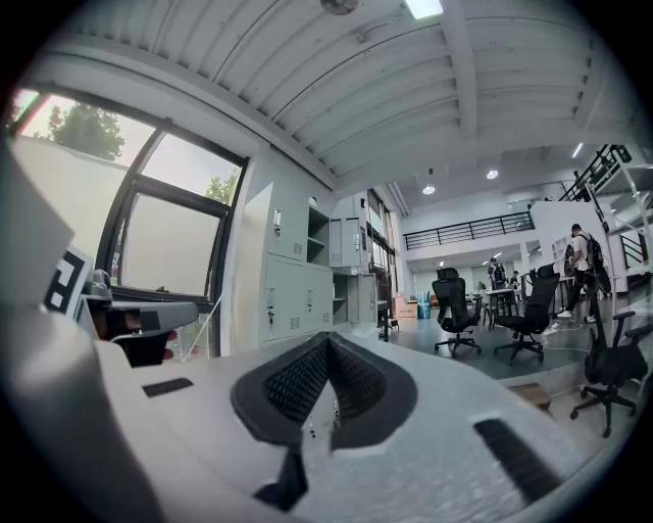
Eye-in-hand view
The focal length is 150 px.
| camera depth of the spot at pixel (370, 220) (centimetres) | 421 |
| the spot at pixel (400, 253) range from camera (centimetres) | 555 |
| d_depth(the spot at pixel (418, 201), the spot at pixel (259, 281)) (centimetres) | 493 |
